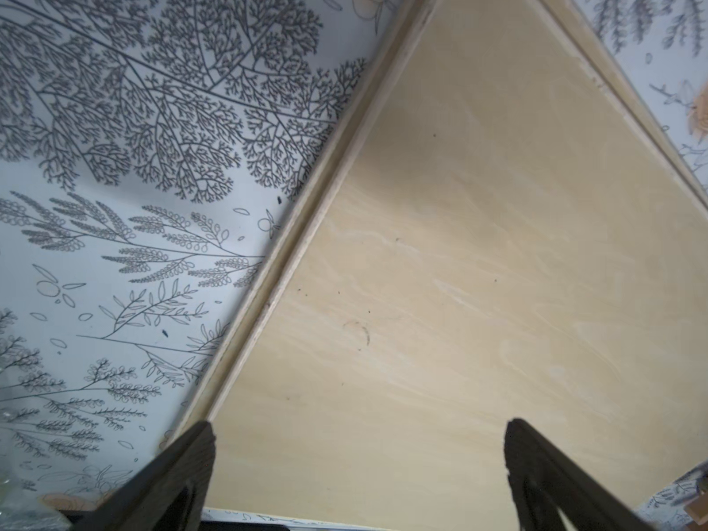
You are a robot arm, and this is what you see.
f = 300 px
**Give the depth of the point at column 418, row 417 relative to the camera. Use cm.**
about 19.0 cm

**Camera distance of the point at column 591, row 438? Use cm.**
about 23.8 cm

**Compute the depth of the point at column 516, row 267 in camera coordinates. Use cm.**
about 14.8 cm

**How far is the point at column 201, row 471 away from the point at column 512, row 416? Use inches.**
about 7.8 in

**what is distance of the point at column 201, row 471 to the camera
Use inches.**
about 3.6 in

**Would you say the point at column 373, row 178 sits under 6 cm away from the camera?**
no

